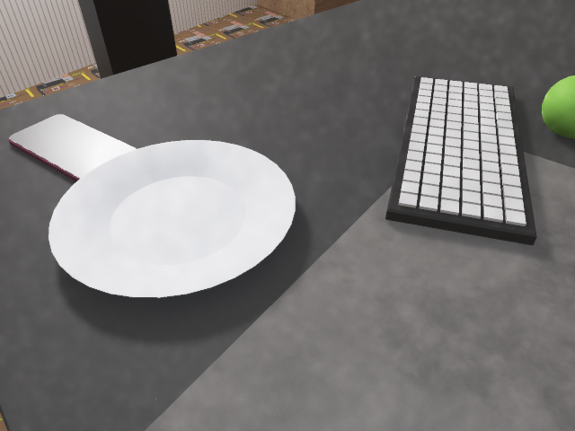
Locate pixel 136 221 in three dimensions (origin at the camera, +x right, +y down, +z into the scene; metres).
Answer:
(-0.143, 0.006, 0.440)

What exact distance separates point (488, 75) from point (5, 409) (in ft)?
2.270

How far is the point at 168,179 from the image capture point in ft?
1.607

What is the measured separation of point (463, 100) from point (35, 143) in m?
0.523

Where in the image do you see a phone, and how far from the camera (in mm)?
(68, 145), 534 mm

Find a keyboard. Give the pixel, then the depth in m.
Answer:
(463, 162), 0.483 m

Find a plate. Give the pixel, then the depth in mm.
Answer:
(172, 218), 442 mm

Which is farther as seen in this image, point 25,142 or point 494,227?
point 25,142

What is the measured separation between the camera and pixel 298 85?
2.173 ft

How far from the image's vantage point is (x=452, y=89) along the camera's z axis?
0.610 metres

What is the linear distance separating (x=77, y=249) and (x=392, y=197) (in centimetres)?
28.8

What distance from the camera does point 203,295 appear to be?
1.233 ft

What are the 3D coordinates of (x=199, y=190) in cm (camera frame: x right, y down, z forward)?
(-8.9, -2.5, 47.4)

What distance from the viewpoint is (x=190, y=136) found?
0.561 meters

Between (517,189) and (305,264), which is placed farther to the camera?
(517,189)

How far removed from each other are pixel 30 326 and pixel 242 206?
205 mm

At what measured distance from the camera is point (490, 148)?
19.78 inches

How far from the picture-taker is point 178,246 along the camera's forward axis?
0.413m

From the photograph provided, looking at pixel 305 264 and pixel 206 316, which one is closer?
pixel 206 316

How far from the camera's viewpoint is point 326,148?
53.8 centimetres
